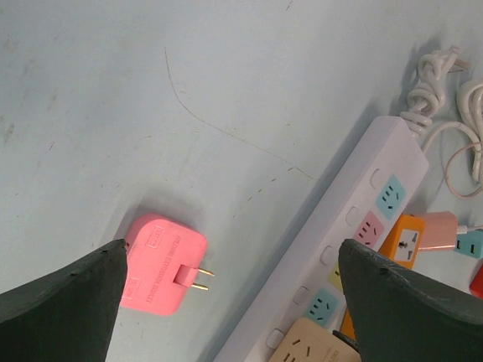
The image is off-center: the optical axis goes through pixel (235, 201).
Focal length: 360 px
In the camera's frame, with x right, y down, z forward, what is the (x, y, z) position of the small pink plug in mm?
[-50, 43, 248]
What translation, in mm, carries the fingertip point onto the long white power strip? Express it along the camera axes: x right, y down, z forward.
[101, 3, 170]
